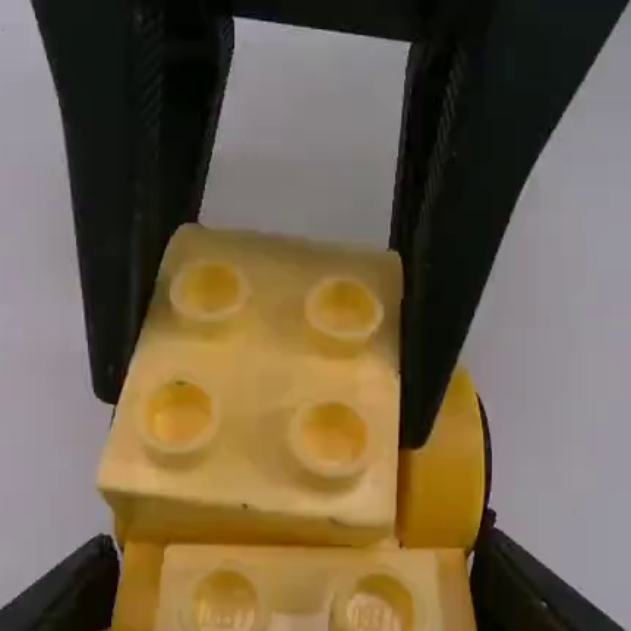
Operator: What's the sideways correction so the jaws line up with the four-stud yellow brick?
Robot: Left 0.5 cm
Operator: How far apart are the jaw tips and the studded block?
a. 2.4 cm
b. 3.7 cm
Robot: b.
Operator: Tell me the distance between the camera and the four-stud yellow brick.
a. 3.4 cm
b. 1.7 cm
c. 6.7 cm
Robot: c.
